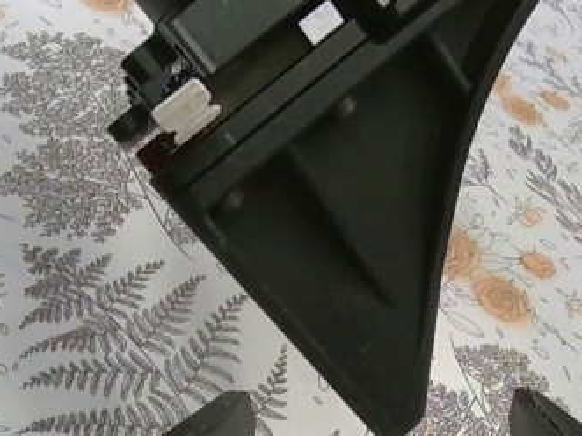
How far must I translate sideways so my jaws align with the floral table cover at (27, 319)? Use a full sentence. Measured sideways from the fingers, the position of the floral table cover at (27, 319) is 13.2 cm to the left.
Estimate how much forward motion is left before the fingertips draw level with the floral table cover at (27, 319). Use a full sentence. Along the tool axis, the floral table cover at (27, 319) sits beyond the tool tip by 8.1 cm.
